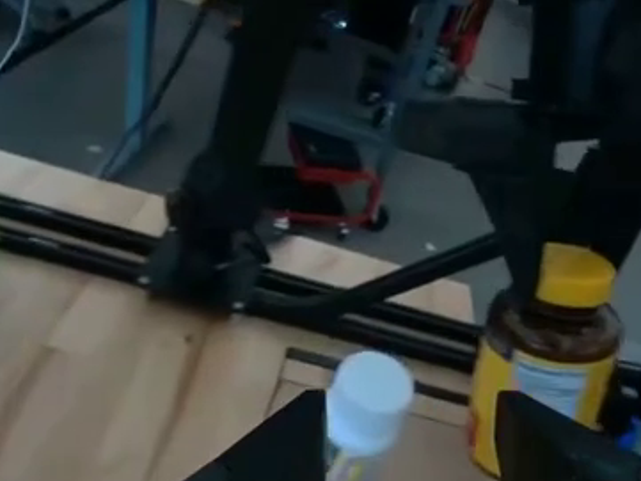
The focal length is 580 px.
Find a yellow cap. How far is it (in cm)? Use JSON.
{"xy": [577, 272], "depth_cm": 29.3}
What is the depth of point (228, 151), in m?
0.539
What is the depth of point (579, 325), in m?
0.299
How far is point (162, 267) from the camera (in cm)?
64.9
